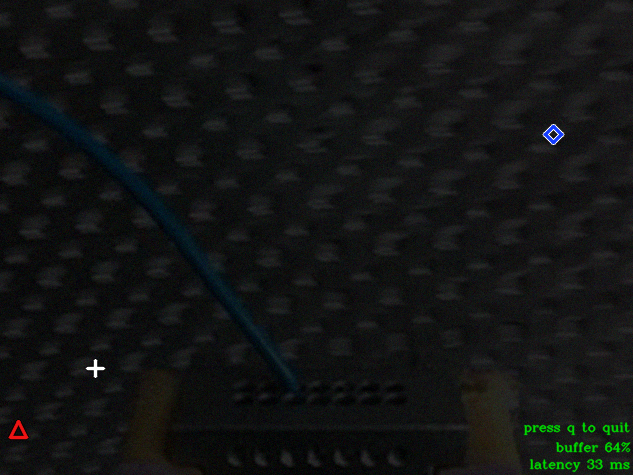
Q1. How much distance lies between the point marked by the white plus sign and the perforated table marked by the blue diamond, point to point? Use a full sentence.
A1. The estimated distance from the perforated table marked by the blue diamond to the point marked by the white plus sign is 6.9 inches.

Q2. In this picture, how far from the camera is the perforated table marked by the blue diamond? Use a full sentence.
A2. The camera is separated from the perforated table marked by the blue diamond by 9.6 inches.

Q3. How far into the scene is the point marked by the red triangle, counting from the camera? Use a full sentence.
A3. The camera is separated from the point marked by the red triangle by 12.5 inches.

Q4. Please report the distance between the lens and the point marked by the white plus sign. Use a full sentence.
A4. The camera depth at the point marked by the white plus sign is 11.8 inches.

